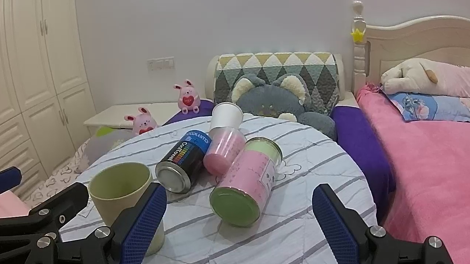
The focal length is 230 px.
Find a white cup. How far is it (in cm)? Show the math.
Pixel: (226, 114)
Edge pixels: (211, 117), (243, 113)
Apparent size = sqrt((243 - 211)**2 + (117 - 113)**2) = 32 px
Actual size ~ 6.9 cm
Distance = focal length * actual size / apparent size = 230 * 6.9 / 32 = 49.6 cm
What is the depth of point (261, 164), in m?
0.289
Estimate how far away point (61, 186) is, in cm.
100.7
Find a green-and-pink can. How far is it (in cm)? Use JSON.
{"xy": [238, 200], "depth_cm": 24.4}
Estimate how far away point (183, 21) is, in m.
1.279
